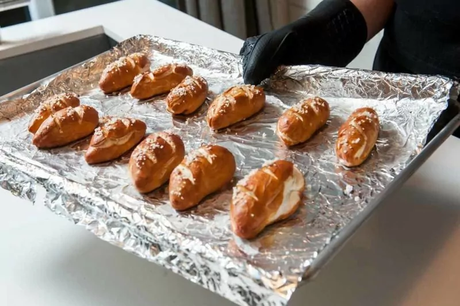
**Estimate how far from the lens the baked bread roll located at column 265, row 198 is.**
29.7 in

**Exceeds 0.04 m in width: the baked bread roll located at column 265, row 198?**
Yes

